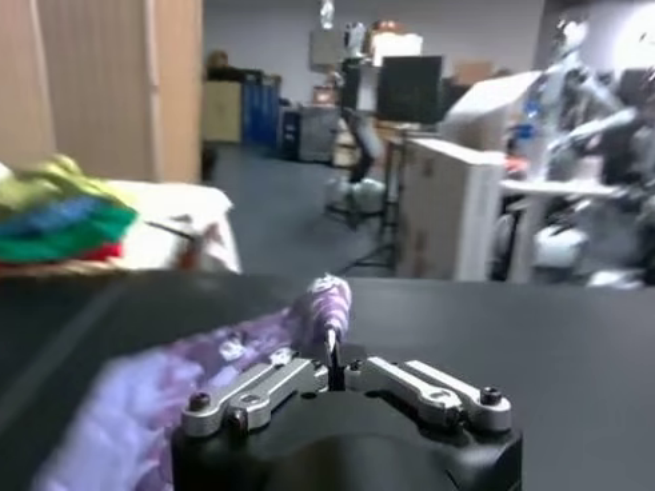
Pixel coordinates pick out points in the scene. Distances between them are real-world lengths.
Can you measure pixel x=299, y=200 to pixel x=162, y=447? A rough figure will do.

roughly 378 centimetres

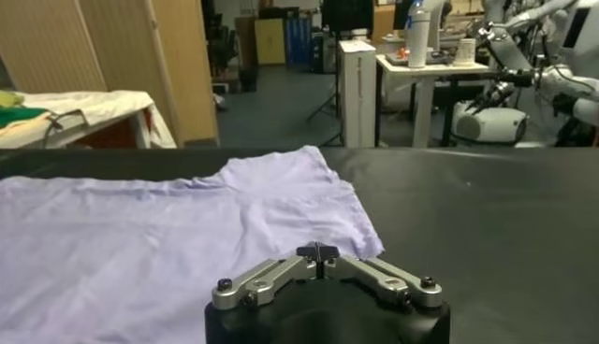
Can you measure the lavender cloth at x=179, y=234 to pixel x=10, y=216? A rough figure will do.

roughly 23 centimetres

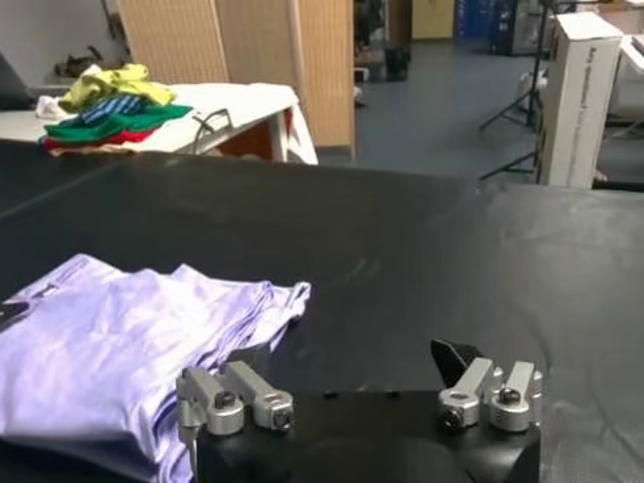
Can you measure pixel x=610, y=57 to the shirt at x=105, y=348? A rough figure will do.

roughly 126 centimetres

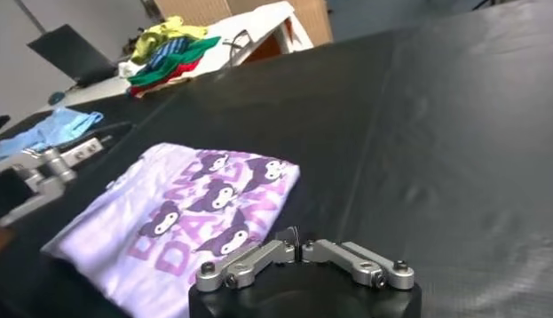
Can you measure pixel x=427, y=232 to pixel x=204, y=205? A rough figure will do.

roughly 21 centimetres

